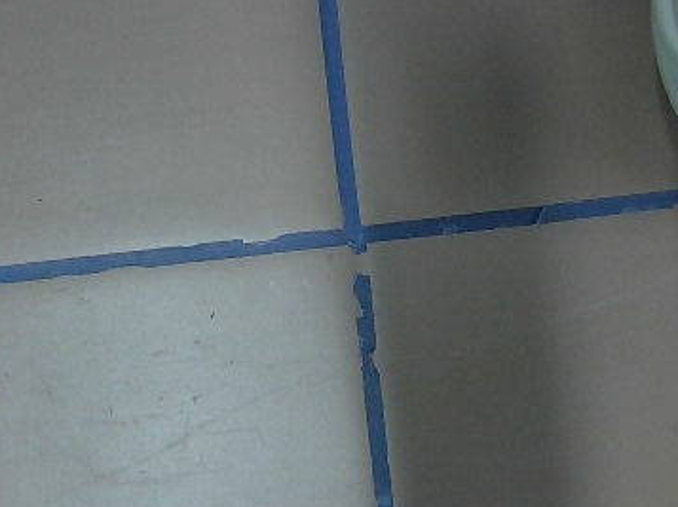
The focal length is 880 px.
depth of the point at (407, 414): 506 mm
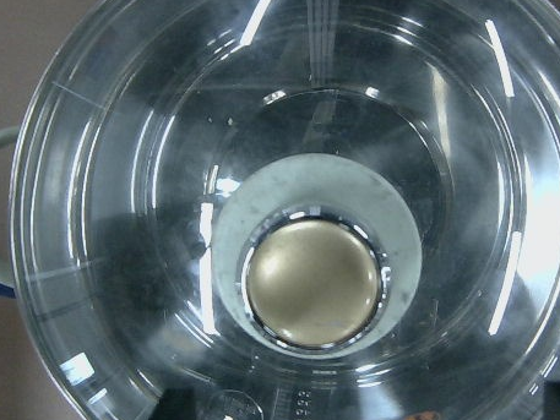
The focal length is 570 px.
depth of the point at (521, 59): 208 mm
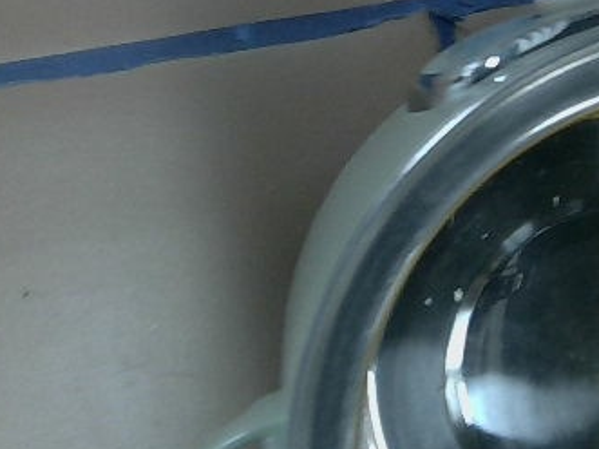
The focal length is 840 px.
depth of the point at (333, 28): 333 mm
